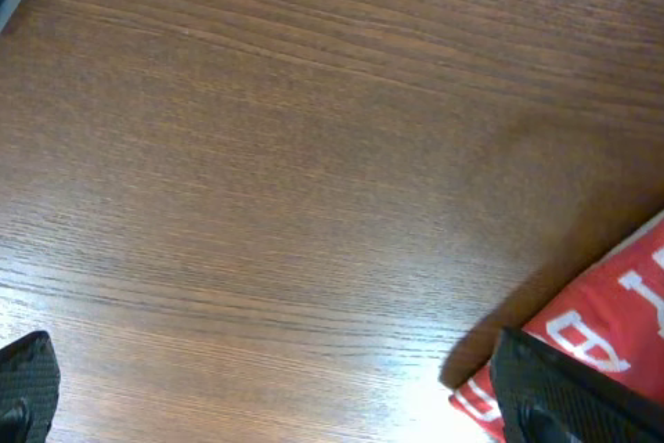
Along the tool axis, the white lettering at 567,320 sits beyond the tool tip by 5 inches.
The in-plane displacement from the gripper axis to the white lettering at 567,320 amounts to 6 inches to the right and 4 inches down.
